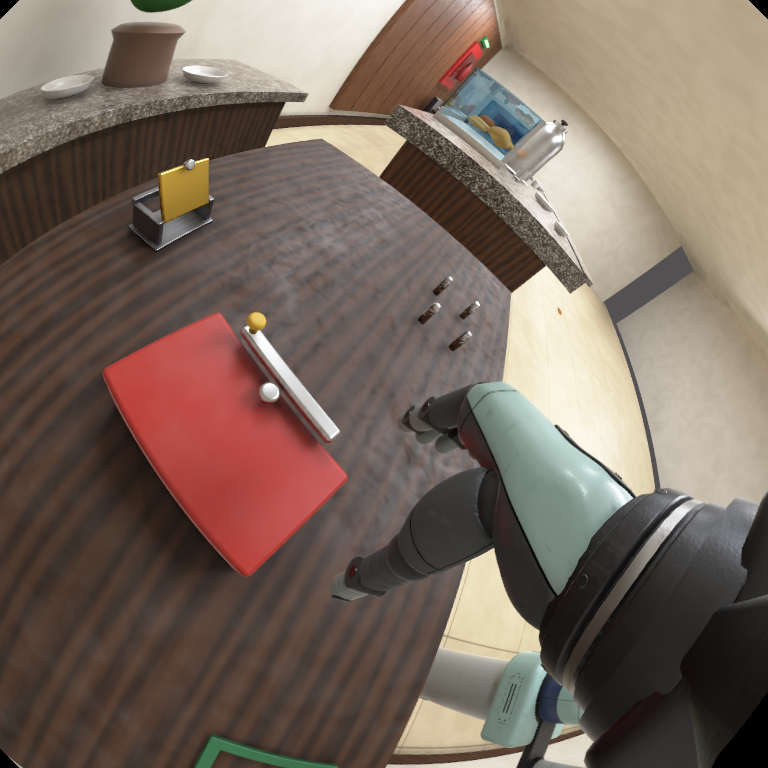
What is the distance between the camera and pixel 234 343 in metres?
0.29

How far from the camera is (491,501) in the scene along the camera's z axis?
0.285 ft

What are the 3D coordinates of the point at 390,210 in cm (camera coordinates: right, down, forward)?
(1.7, -45.8, 75.9)

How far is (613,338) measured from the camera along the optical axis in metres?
6.46

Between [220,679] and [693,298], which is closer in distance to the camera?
[220,679]

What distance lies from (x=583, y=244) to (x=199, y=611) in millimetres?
9750

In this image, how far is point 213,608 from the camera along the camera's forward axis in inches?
8.72

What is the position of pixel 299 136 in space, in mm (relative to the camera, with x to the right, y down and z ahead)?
(-842, -2466, 2437)

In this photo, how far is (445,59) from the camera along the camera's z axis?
3.25 m

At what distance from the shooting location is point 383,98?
327.8 cm

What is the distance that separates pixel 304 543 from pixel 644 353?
9.53 metres

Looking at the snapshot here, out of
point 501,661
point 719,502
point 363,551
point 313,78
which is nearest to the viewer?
point 363,551

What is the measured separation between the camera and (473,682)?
1.530 feet

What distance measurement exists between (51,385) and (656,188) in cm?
928.3

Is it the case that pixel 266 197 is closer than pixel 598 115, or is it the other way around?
pixel 266 197

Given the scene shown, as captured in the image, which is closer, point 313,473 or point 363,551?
point 313,473

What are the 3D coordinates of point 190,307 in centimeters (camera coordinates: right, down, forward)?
(-24.6, -9.7, 34.7)

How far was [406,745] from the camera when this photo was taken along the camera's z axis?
0.72 m

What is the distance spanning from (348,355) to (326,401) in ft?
0.28

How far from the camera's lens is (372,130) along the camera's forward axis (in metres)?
3.73

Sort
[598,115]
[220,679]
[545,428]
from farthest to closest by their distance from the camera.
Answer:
1. [598,115]
2. [220,679]
3. [545,428]

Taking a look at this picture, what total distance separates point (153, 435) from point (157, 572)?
13.6 centimetres

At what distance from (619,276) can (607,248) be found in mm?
946
